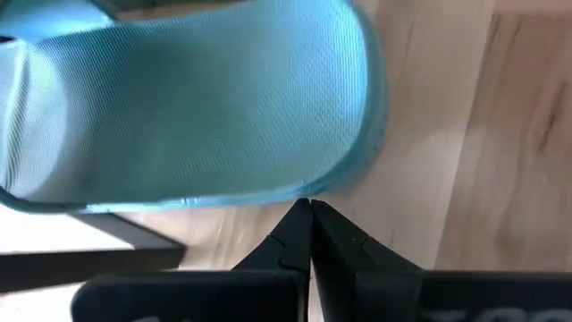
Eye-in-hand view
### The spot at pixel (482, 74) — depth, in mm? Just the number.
106

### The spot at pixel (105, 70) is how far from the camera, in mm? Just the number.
146

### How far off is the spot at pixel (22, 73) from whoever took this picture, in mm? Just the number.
155

